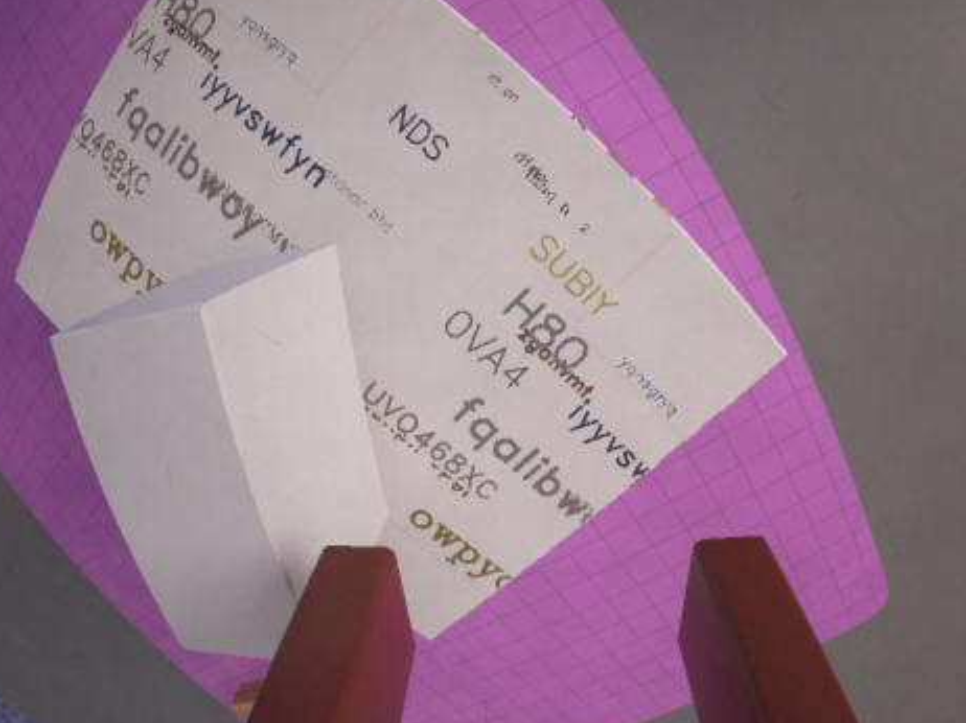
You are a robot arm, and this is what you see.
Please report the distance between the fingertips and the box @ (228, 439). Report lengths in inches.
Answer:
2.2 in.
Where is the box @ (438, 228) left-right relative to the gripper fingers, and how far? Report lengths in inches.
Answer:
0.9 in left.
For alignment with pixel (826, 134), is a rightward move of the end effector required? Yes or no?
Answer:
Yes.
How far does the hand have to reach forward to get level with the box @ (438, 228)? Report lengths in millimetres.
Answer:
58 mm.
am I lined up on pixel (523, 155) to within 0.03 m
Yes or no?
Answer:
No.
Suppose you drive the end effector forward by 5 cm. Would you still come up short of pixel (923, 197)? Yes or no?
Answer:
Yes.
